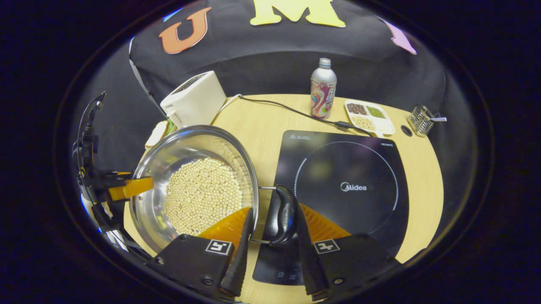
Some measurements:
[INFO] depth to the black induction cooktop at (355, 169): 21.3 cm.
[INFO] depth to the pot at (186, 147): 22.6 cm.
[INFO] depth to the surface at (171, 153): 21.9 cm.
[INFO] depth to the bottle at (322, 88): 27.2 cm.
[INFO] depth to the divided snack tray at (368, 116): 32.4 cm.
[INFO] depth to the surface at (188, 68): 43.1 cm.
[INFO] the surface at (255, 105) depth: 46.2 cm.
[INFO] the surface at (348, 168) z-depth: 21.7 cm.
